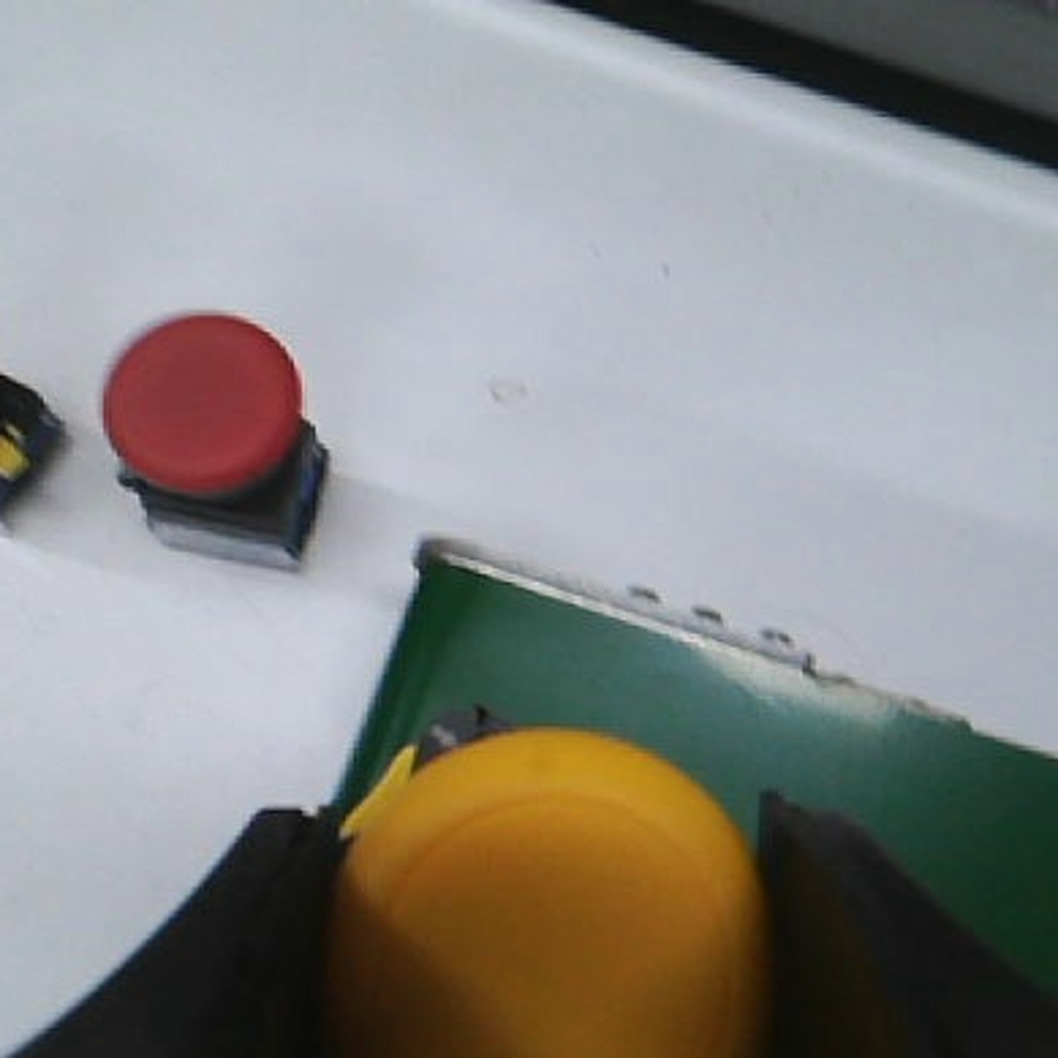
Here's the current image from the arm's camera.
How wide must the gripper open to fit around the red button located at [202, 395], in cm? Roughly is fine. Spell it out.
four centimetres
